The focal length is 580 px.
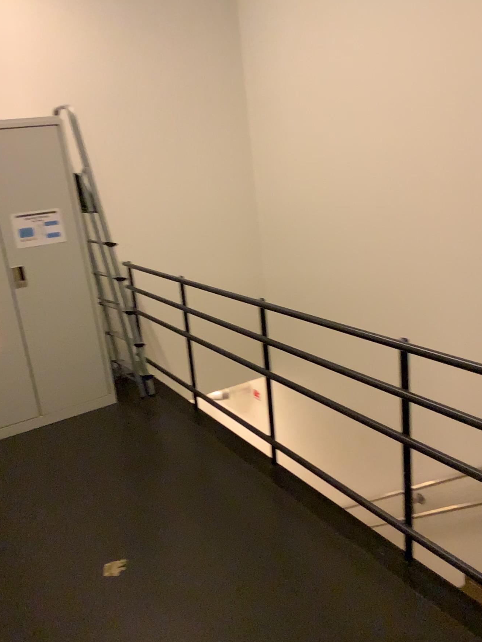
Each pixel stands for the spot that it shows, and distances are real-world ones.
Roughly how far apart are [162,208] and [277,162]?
97cm

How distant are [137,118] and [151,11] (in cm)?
77

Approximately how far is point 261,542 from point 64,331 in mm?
2029

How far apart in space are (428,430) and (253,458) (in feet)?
3.91

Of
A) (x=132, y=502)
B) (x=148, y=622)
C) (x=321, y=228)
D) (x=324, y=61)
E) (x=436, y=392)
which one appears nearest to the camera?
(x=148, y=622)

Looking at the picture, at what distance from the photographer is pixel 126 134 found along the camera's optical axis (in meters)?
4.29

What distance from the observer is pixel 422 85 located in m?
3.15

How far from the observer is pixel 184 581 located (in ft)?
7.43

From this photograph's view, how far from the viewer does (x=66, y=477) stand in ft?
10.2

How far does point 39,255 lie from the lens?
3.64 meters

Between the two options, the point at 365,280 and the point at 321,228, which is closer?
the point at 365,280

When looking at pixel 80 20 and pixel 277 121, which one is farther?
pixel 277 121

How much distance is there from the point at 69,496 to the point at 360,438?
2329 mm

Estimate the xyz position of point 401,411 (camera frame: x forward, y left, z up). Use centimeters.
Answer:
(205, -56, -32)

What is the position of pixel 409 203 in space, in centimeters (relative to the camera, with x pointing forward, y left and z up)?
(344, -101, 70)

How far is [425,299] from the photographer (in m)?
3.50

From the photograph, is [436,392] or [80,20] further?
[80,20]

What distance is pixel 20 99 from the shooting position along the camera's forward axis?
12.7 feet

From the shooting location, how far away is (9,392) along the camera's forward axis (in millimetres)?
3691

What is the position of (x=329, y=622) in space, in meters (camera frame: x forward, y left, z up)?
(1.99, -0.30, -1.02)

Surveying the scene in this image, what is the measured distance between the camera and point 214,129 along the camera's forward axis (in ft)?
15.3

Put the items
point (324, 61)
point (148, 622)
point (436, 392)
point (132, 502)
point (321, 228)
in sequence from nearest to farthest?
point (148, 622), point (132, 502), point (436, 392), point (324, 61), point (321, 228)

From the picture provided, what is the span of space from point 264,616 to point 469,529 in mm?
2118
